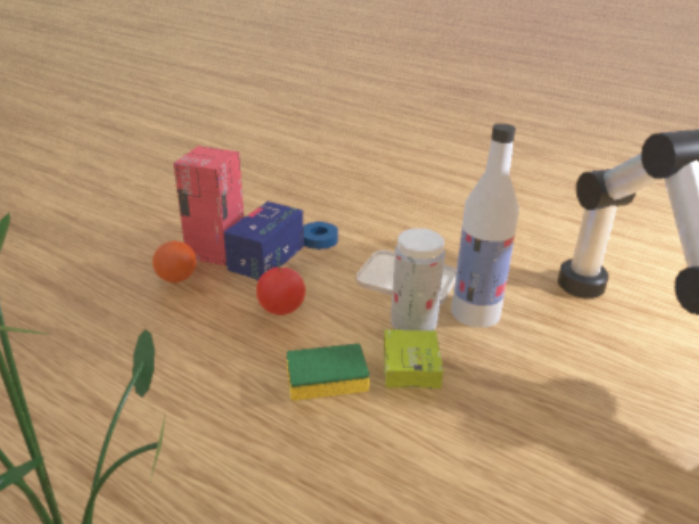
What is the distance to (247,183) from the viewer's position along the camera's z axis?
131.8 centimetres

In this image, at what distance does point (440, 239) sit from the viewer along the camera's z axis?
83.4cm

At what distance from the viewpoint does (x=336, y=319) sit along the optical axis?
92.2 centimetres

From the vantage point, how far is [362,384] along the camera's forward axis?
78.3 centimetres

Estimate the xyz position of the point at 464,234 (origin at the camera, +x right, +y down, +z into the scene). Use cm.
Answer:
(16.3, -3.8, 85.6)

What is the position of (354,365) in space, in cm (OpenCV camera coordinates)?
(0.7, 13.3, 79.2)

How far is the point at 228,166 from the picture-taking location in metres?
0.981

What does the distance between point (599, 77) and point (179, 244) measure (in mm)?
1816

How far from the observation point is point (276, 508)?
649 mm

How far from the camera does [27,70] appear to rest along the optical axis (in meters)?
2.002

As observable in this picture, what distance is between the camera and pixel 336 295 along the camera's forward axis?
3.195 feet

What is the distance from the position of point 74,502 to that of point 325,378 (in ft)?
0.975
